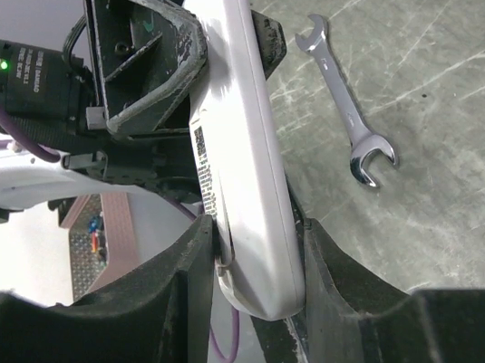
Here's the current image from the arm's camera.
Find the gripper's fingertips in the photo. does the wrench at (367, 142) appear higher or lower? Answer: The wrench at (367, 142) is higher in the photo.
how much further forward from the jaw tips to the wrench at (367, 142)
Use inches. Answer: 7.2 in along the approach axis.
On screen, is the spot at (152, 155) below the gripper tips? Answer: No.
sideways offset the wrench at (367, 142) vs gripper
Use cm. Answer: Best guess: 9.0 cm right.
